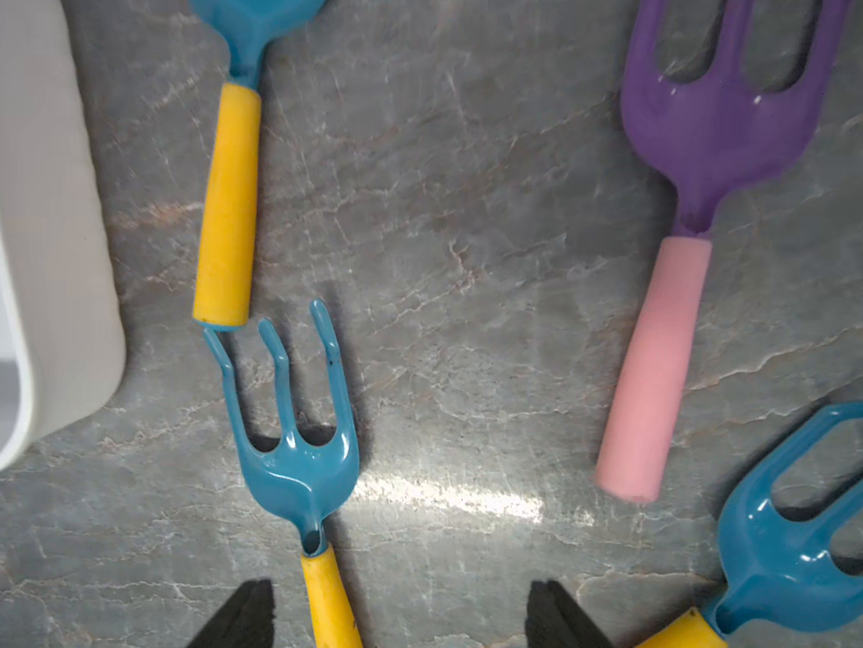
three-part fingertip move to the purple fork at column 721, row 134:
5 in right, 3 in up, 5 in forward
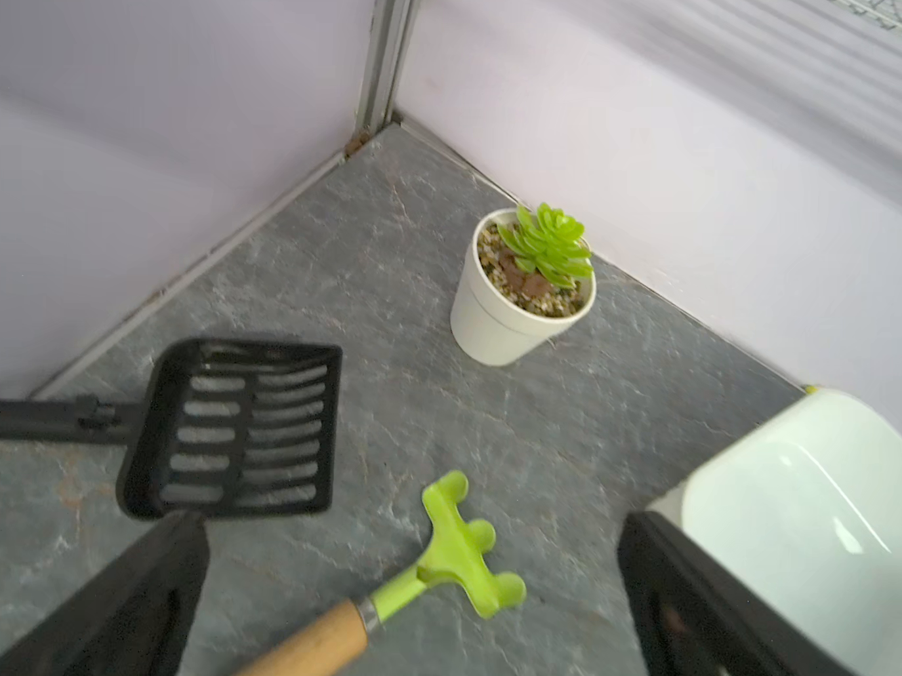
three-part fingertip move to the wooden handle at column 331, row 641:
1 in left, 6 in down, 2 in forward
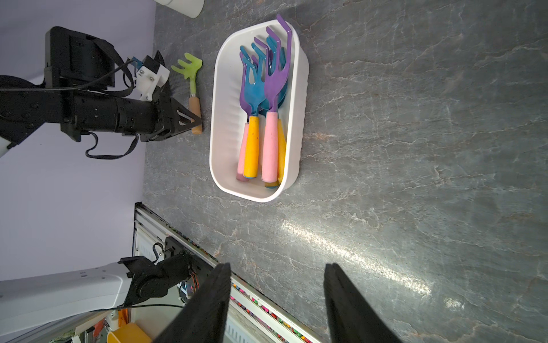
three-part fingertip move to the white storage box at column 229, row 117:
4 in left, 0 in up, 12 in forward
